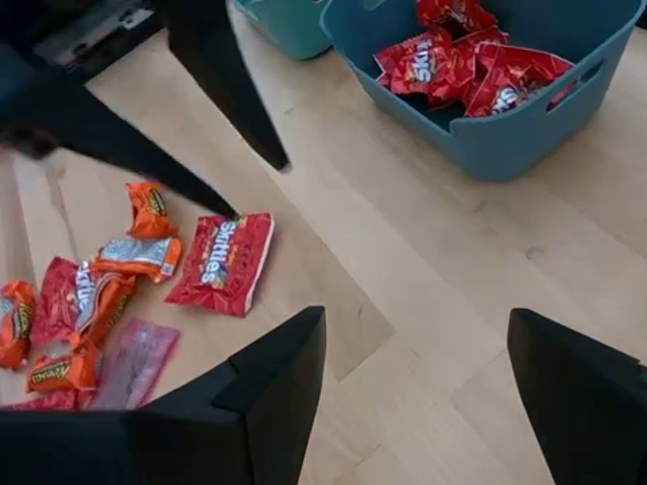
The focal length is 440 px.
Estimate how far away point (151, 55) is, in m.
0.56
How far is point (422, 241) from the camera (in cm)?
30.6
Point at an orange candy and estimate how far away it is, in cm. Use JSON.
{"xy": [3, 350], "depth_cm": 34.9}
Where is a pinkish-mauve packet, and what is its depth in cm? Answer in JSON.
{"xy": [138, 352], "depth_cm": 32.7}
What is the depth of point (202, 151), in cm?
42.8
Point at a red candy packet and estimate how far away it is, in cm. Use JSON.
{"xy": [224, 262], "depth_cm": 33.7}
